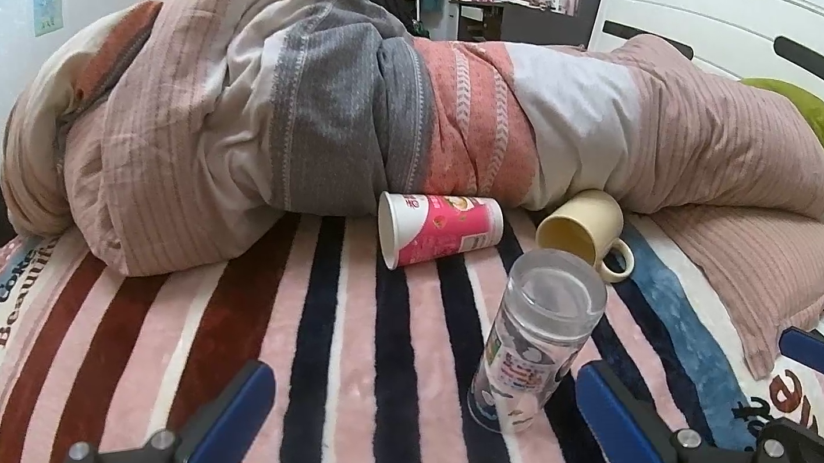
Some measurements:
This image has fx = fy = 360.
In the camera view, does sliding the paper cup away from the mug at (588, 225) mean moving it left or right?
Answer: left
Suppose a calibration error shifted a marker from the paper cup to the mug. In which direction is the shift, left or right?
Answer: right
